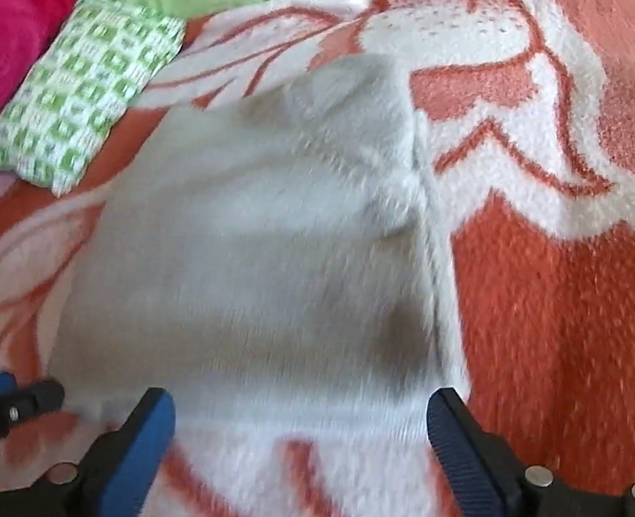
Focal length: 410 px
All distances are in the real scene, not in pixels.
<question>How far are the spot at pixel (73, 64) and the spot at pixel (400, 366) from each other?</question>
<answer>About 61.4 centimeters apart.</answer>
<question>Give me the range from the camera to the spot at pixel (73, 64).</question>
<answer>Its depth is about 47.5 centimeters.</answer>
<question>how far away is the spot at pixel (423, 362) from the camera in this shot</question>
<answer>Roughly 14.6 centimeters from the viewpoint.</answer>
